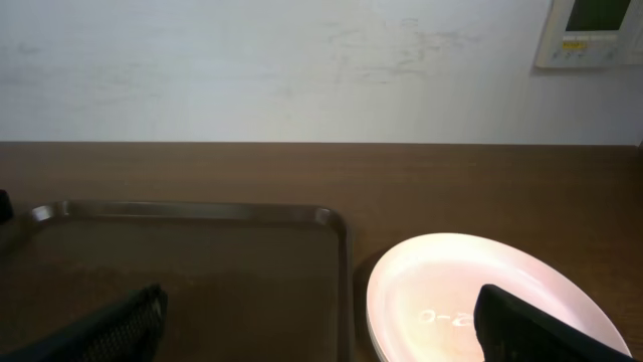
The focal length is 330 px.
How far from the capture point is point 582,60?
20.84 inches

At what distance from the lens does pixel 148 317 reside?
3.38 inches

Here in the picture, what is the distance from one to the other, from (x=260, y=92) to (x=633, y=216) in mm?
569

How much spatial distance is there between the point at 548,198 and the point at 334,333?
0.37 metres

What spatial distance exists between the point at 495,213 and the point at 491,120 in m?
0.25

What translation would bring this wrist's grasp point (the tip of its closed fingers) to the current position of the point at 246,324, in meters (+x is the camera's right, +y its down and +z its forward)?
(-0.061, 0.088, 0.182)

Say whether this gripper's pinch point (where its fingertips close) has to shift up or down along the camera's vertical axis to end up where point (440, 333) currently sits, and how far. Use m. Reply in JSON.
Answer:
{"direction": "down", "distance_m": 0.090}

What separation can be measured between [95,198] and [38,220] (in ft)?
0.23

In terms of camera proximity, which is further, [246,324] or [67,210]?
[67,210]

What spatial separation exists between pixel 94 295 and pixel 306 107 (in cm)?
42.1

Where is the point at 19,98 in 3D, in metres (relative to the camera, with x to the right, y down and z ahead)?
(-0.563, -0.154, 0.608)

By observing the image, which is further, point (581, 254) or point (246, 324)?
point (581, 254)

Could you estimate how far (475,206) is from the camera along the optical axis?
0.43 m

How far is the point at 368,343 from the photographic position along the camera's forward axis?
0.26 metres

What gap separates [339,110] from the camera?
1.949 feet

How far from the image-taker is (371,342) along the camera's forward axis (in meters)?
0.26

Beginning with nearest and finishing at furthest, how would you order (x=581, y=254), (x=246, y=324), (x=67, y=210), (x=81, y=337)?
(x=81, y=337)
(x=246, y=324)
(x=581, y=254)
(x=67, y=210)

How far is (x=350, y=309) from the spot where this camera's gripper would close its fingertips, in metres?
0.20

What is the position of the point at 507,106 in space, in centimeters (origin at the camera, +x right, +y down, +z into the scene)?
(33.7, -13.1, 57.7)

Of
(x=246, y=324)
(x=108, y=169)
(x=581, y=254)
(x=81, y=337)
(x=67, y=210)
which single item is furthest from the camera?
(x=108, y=169)

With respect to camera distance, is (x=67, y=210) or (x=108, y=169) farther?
(x=108, y=169)

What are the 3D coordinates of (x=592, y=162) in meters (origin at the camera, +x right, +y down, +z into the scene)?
(0.461, -0.029, 0.543)

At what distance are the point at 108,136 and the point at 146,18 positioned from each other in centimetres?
24.7

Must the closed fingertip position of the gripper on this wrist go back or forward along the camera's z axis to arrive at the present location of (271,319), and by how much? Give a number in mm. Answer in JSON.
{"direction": "forward", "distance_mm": 187}

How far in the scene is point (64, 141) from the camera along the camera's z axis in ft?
2.13

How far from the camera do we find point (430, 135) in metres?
0.61

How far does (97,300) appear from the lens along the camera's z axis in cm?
30.1
